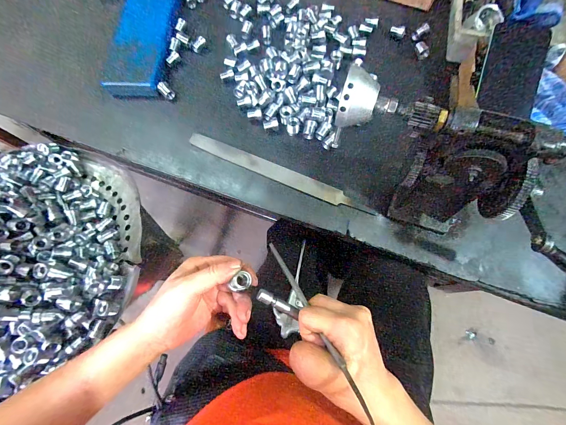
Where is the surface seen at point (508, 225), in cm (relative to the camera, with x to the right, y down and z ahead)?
(29.7, 1.7, 36.5)

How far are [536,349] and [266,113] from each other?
1.002 metres

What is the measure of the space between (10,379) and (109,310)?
12.3 cm

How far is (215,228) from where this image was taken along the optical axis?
3.302 ft

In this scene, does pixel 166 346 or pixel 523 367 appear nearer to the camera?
pixel 166 346

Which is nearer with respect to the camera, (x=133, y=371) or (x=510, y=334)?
(x=133, y=371)

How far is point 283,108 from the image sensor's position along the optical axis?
1.413 ft

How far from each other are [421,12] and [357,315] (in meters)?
0.541

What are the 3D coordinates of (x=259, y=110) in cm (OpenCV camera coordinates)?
(-3.6, -15.9, 43.3)

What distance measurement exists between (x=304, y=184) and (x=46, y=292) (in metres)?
0.376

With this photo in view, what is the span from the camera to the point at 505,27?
1.383 feet

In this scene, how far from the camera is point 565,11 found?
41.0cm

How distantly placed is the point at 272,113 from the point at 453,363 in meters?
0.978

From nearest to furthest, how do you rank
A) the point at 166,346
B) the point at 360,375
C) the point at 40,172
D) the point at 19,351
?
the point at 360,375 < the point at 166,346 < the point at 19,351 < the point at 40,172

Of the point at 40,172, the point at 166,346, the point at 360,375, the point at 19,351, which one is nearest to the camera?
the point at 360,375

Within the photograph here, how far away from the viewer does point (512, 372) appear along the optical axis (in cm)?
82.5

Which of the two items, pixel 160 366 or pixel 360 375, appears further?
pixel 160 366

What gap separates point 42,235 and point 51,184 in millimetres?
101

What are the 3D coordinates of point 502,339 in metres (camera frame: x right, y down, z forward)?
(0.669, 0.388, 0.843)

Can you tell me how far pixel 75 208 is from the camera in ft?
1.493

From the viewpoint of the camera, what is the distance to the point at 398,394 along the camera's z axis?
0.252 meters

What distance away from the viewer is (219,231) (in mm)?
1007

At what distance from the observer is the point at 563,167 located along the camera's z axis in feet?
1.320
